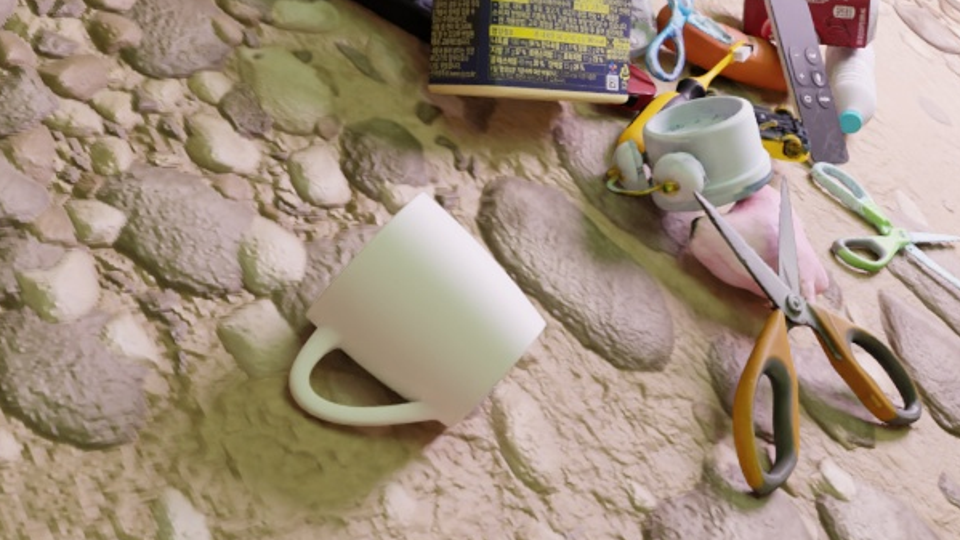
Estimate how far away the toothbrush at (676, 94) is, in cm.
106.9
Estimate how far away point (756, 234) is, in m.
0.938
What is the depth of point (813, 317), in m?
0.887
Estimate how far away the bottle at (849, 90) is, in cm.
125.5
